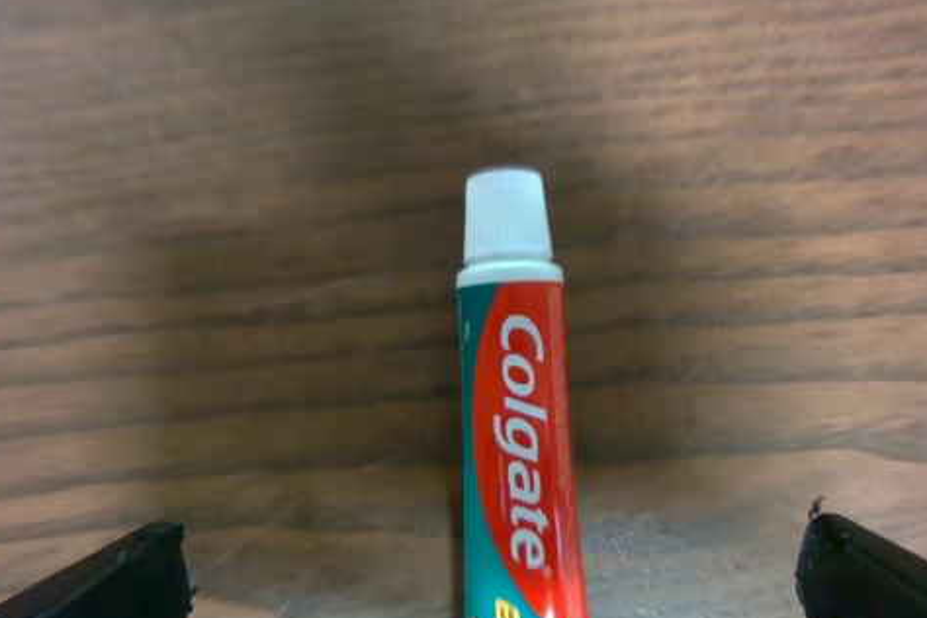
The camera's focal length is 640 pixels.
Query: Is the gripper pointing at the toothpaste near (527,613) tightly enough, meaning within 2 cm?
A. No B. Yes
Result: A
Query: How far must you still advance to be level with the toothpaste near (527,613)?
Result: 1.3 cm
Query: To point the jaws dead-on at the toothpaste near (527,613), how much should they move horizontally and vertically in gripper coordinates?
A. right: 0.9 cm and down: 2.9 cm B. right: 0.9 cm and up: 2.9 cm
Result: A
